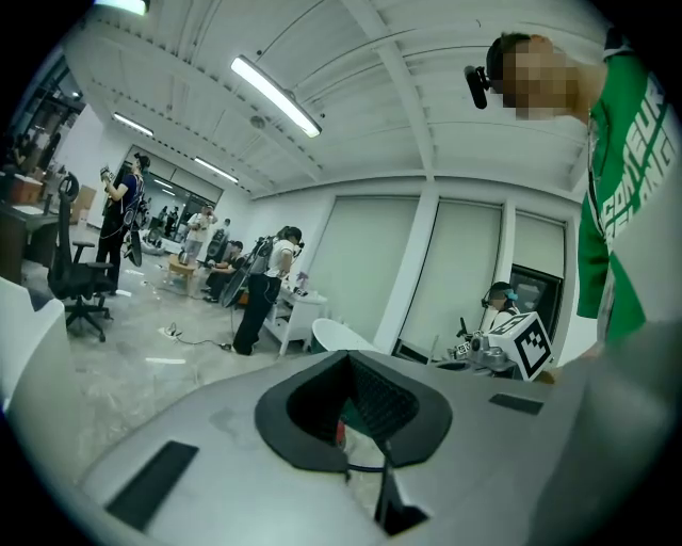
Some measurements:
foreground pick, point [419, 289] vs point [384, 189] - Point [419, 289]
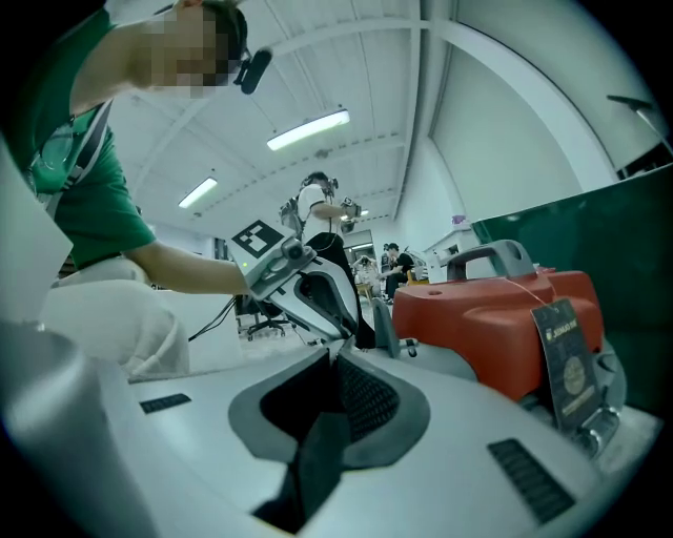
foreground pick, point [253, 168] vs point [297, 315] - Point [297, 315]
